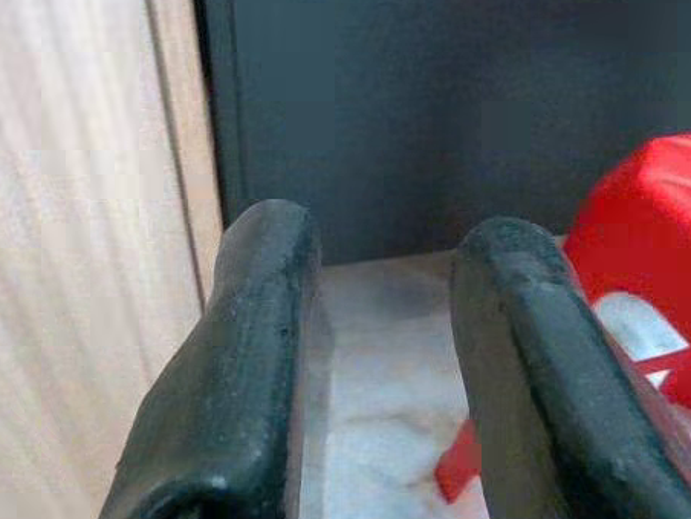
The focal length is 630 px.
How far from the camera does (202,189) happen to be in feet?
1.171

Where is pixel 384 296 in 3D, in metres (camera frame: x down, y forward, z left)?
(0.049, 0.876, -0.054)

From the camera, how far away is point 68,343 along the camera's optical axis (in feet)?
1.218

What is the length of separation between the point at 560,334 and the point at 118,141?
0.266 metres

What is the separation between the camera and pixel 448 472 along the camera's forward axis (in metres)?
0.639

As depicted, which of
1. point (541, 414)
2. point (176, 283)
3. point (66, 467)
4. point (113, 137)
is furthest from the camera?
point (66, 467)

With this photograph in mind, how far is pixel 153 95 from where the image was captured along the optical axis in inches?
11.22

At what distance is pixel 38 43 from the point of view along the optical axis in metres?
0.249

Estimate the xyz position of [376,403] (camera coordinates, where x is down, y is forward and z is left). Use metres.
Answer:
(0.171, 0.762, -0.037)

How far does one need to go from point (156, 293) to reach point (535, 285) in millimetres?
322

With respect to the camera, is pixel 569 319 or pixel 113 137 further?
pixel 113 137

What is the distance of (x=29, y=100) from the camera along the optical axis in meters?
0.263

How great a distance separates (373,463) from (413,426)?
0.214ft

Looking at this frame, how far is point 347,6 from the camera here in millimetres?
444

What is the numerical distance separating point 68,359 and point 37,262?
8.3cm

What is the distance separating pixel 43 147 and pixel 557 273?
0.865ft

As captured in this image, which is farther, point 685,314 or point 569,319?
point 685,314

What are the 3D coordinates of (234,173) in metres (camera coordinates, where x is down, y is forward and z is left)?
(-0.072, 0.521, 0.093)

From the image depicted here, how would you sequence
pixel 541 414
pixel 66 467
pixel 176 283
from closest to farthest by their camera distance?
1. pixel 541 414
2. pixel 176 283
3. pixel 66 467

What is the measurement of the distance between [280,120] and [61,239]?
22.6cm

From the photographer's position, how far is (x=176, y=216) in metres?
0.342

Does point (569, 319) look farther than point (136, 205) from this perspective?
No

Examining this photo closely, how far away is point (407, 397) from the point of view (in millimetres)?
766
